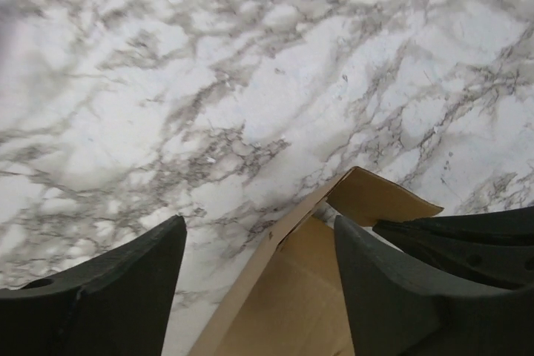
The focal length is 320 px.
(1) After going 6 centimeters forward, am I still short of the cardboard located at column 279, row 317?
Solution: no
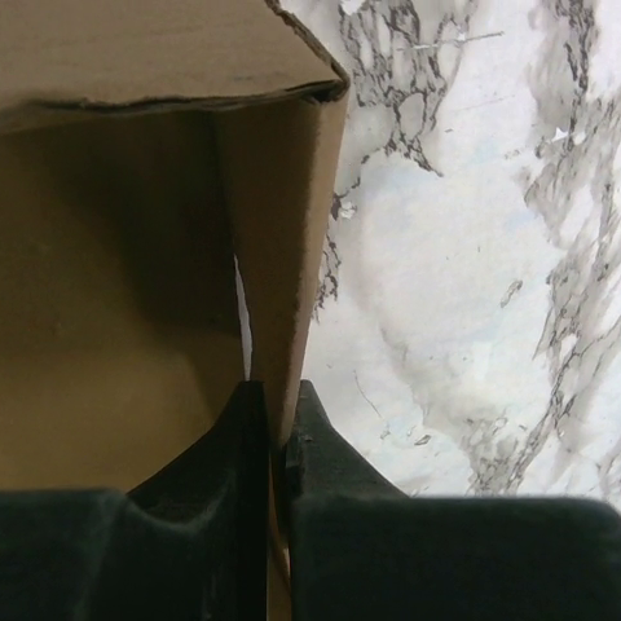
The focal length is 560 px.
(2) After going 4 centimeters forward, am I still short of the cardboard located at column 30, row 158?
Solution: no
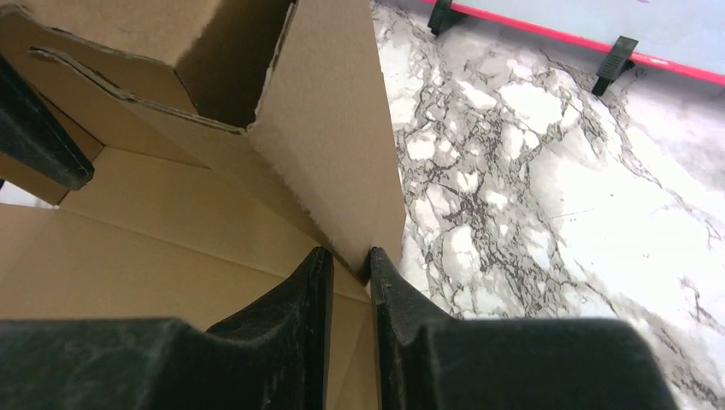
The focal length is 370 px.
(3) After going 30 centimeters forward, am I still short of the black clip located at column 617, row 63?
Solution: no
